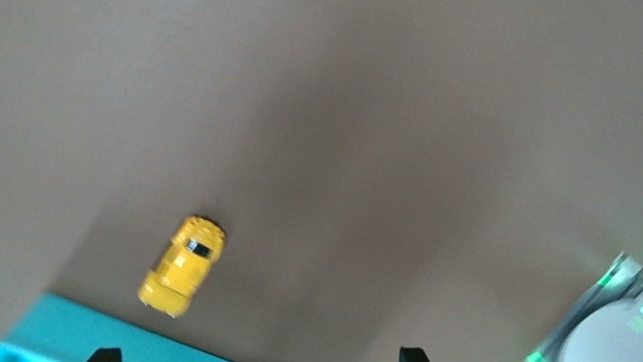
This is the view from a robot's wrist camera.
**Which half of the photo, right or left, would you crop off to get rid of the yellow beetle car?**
left

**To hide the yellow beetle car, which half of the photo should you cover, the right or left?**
left

